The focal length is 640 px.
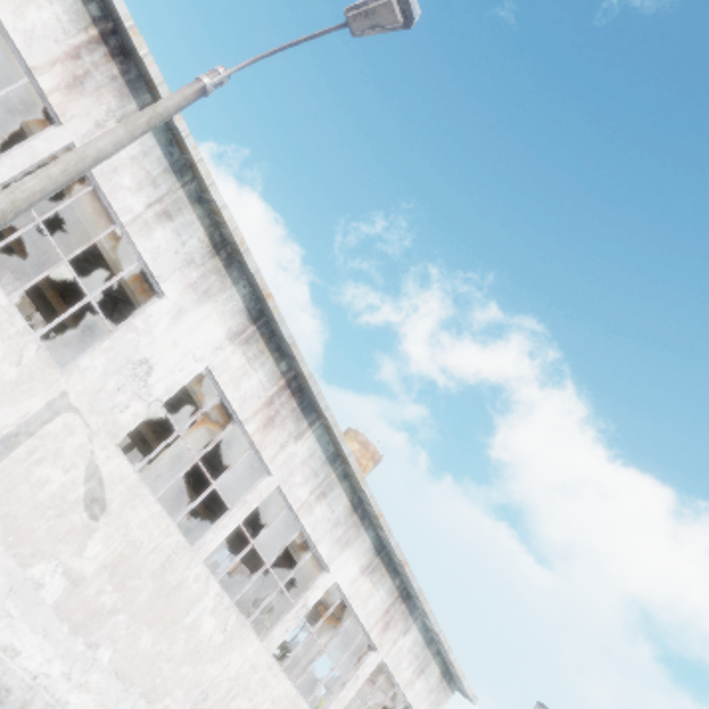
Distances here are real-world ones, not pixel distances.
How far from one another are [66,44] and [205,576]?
40.3 feet

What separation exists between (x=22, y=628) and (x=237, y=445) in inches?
302

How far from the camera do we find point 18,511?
12.0 metres

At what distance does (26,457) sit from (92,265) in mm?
14277

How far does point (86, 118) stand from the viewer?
10944 mm

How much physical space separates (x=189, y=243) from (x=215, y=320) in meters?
1.92

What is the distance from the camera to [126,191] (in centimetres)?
1186

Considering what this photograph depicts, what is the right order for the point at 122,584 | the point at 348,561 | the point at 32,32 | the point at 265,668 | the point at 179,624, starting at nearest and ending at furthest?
the point at 32,32 → the point at 122,584 → the point at 179,624 → the point at 265,668 → the point at 348,561

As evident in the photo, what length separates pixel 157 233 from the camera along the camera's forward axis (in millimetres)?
12570

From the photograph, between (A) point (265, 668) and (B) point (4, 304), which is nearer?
(B) point (4, 304)

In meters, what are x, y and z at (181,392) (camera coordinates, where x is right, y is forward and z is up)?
(-7.77, 27.55, -1.58)

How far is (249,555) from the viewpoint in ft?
105

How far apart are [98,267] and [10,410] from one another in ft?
45.2

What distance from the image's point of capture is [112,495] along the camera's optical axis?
13.4 m

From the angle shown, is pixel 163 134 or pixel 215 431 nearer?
pixel 163 134

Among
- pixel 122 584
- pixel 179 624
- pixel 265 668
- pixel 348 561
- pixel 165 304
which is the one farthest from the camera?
pixel 348 561

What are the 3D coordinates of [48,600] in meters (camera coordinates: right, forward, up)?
(-6.37, 12.99, -5.01)

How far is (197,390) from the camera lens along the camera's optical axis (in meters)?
17.7

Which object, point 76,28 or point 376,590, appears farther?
point 376,590

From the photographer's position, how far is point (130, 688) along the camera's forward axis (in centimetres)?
1499

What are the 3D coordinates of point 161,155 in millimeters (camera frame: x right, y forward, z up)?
(-3991, 12192, 4079)

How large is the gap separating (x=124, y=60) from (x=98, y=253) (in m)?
12.8

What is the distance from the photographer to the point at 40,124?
12916 millimetres
